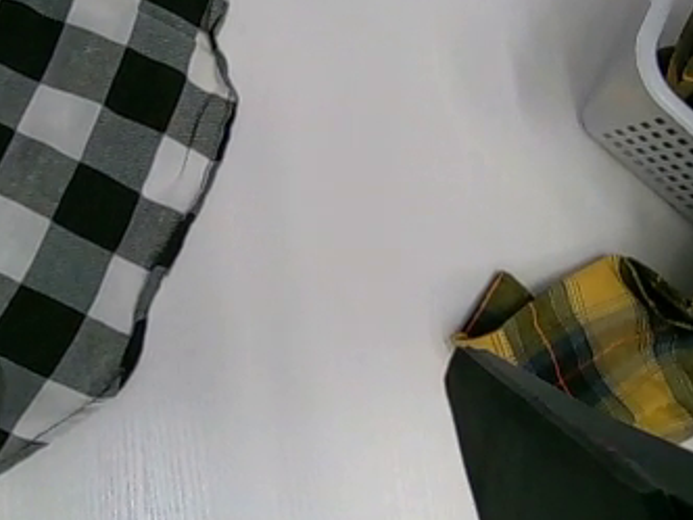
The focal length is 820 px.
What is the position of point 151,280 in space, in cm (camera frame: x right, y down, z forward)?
(-11.2, 1.2, 45.7)

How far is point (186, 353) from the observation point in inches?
18.13

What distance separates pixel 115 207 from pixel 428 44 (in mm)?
259

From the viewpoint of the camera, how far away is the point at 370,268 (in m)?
0.525

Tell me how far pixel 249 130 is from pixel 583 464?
0.432 meters

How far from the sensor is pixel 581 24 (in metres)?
0.652

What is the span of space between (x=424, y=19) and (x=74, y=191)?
0.934ft

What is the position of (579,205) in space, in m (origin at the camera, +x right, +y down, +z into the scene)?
(0.165, -0.039, 0.611)

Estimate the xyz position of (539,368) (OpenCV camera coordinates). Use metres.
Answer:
(0.122, 0.070, 0.542)

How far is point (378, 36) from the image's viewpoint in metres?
0.567

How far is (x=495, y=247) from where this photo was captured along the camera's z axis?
57.1 centimetres

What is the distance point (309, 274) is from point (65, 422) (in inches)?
6.76

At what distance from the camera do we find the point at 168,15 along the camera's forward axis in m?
0.496

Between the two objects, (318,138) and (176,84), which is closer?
(176,84)

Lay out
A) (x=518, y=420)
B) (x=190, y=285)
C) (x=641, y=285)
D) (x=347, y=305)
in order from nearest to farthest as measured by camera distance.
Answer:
(x=518, y=420)
(x=190, y=285)
(x=347, y=305)
(x=641, y=285)

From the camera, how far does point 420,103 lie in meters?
0.570

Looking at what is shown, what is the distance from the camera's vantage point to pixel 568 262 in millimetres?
597

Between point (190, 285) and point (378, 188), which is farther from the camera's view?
point (378, 188)

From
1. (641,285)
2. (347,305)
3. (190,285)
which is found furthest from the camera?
(641,285)

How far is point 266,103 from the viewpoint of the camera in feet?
1.698

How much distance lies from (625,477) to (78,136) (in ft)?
1.367

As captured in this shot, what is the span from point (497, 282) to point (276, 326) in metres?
0.157

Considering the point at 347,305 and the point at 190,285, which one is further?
the point at 347,305
